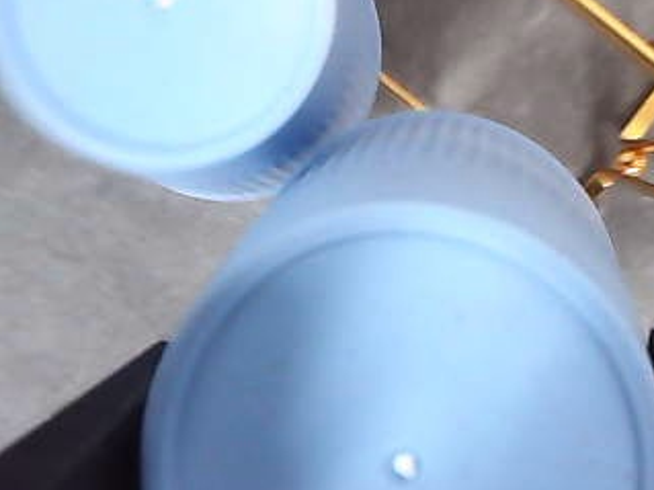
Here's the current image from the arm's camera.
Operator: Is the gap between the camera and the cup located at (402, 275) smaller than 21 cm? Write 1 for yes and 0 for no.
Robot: 1
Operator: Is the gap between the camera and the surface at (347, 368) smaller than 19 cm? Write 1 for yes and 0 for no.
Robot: 1
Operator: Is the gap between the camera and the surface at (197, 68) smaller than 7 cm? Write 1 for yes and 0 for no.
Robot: 0
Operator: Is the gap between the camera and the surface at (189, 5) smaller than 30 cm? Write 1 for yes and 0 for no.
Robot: 1
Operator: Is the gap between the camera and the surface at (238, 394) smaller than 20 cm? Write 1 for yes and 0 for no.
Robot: 1
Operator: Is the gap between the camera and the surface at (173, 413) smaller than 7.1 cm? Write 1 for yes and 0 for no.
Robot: 0
